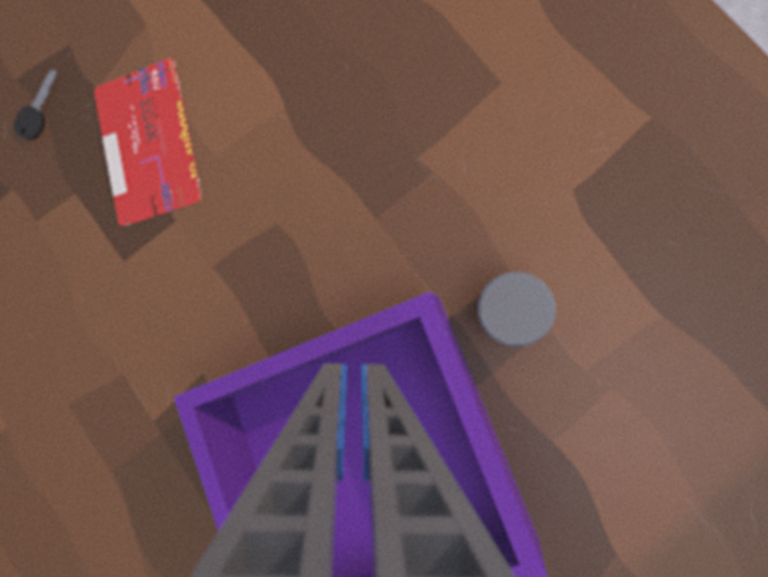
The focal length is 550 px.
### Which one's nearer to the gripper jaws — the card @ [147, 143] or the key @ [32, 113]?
The card.

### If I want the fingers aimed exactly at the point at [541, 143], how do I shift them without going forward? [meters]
0.089 m to the right and 0.056 m up.

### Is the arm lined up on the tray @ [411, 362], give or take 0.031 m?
No.

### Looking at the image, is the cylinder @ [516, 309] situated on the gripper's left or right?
Right.

